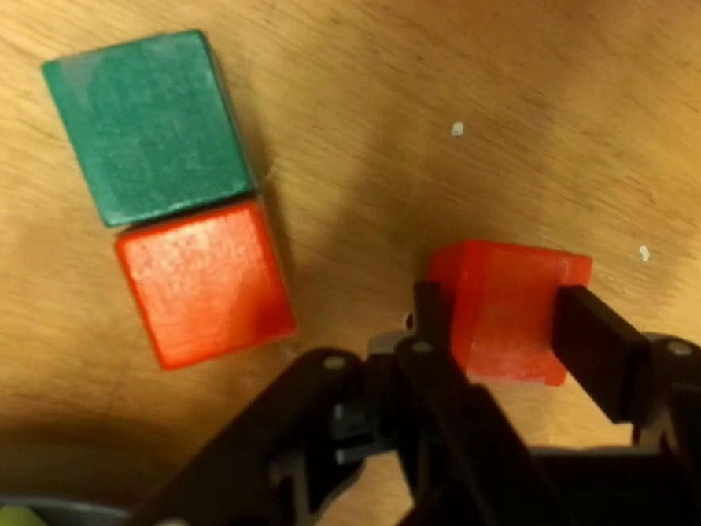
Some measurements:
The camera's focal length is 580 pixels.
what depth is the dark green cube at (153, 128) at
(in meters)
I'd say 0.14 m.

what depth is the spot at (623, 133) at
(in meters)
I'd say 0.19 m.

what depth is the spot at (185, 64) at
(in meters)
I'd say 0.14 m.

